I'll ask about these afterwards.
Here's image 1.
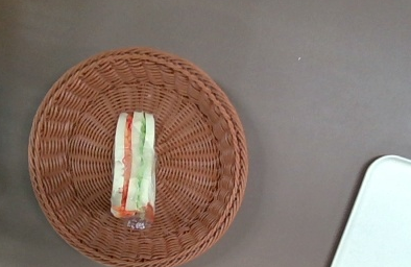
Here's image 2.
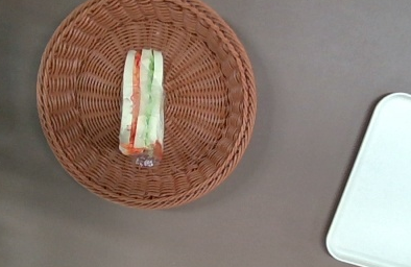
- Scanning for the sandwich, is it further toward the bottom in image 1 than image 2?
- Yes
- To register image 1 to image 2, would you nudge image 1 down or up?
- Up
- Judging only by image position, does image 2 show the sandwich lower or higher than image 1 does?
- Higher
